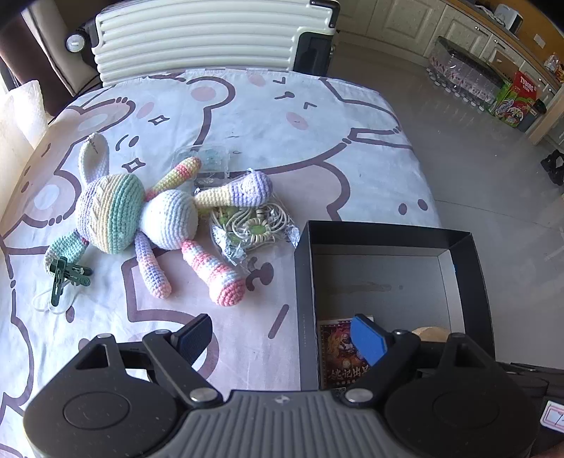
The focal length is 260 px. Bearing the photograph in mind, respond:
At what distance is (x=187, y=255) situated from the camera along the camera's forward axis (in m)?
0.220

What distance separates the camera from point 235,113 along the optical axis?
327mm

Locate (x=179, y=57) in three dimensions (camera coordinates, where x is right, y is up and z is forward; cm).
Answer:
(-19.8, 38.5, 36.6)

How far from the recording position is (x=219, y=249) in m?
0.237

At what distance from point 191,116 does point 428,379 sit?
38.1 centimetres

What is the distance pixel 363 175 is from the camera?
31.8 centimetres

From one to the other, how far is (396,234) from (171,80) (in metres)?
0.414

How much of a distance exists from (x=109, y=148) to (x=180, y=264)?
0.215m

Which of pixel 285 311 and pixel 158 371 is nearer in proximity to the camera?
pixel 158 371

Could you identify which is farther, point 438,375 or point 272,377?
point 272,377

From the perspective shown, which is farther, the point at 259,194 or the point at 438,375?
the point at 259,194

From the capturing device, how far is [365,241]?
0.811 feet

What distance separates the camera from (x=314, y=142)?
33.4 centimetres

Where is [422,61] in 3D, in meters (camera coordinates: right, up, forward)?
(0.696, 0.978, 0.887)

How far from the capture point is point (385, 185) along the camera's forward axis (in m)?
0.315

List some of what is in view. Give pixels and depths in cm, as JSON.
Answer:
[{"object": "crocheted rabbit", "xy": [140, 215], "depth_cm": 21.6}]

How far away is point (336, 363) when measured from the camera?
0.688 feet

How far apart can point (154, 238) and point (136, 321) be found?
8.1 centimetres
